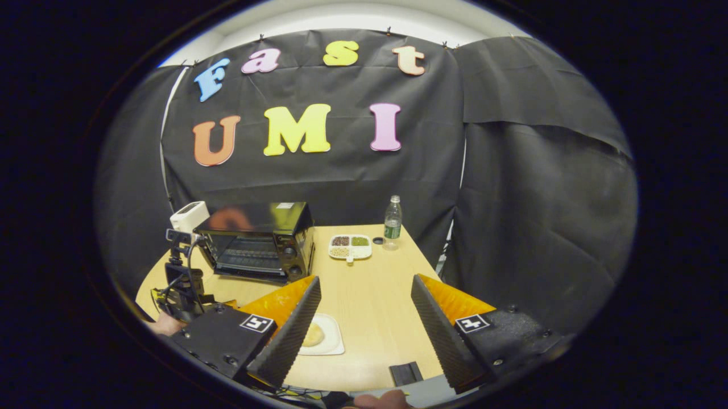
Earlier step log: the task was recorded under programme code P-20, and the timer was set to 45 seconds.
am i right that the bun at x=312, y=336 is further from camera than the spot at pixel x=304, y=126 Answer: no
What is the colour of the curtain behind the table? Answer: The curtain is black.
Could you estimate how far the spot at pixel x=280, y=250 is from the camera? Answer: ~415 mm
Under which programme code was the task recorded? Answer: Programme code P-20.
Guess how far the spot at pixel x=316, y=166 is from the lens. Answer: ~893 mm
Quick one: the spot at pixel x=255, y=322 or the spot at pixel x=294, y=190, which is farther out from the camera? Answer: the spot at pixel x=294, y=190
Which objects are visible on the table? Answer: A black toaster oven, a clear bottle, a divided tray of small items and a round, bread-like item on a white plate are visible.
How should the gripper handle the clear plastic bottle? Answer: It should grasp the bottle gently around its body and keep it upright.
